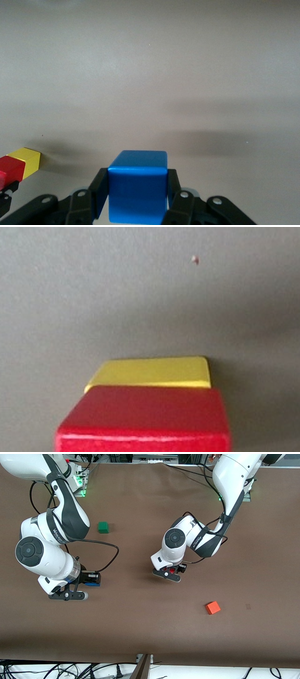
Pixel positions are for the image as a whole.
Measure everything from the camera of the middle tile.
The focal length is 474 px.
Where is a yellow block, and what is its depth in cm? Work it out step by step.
Position in the image: (149, 374)
Opposite edges: (93, 375), (208, 372)
Size in the image = sqrt((208 - 93)^2 + (375 - 372)^2) = 115 px
Physical size: about 4.9 cm
Depth = focal length * physical size / size in the image = 474 * 4.9 / 115 = 20.2 cm
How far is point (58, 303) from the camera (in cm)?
22.7
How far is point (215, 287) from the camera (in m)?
0.22
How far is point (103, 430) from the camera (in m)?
0.14
